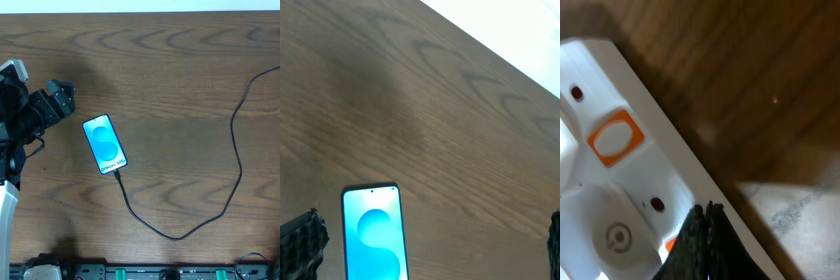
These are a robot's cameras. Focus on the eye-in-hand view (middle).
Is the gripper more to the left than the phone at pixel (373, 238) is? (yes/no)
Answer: no
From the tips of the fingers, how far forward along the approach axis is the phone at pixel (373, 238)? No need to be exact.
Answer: 0.15 metres
